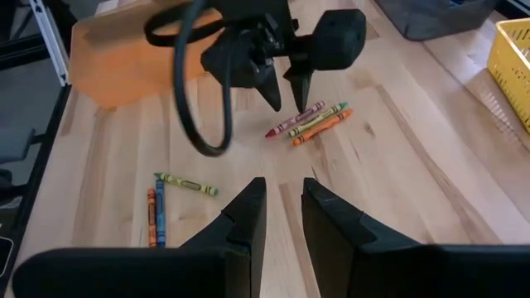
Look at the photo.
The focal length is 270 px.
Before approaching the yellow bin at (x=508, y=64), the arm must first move 0.278 metres right and 0.036 metres up.
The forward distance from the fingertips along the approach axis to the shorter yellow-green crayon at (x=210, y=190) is 0.183 metres.
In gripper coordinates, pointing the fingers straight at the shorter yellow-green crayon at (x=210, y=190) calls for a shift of 0.072 metres left and 0.103 metres down.
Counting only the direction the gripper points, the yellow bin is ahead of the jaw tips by 0.233 metres.
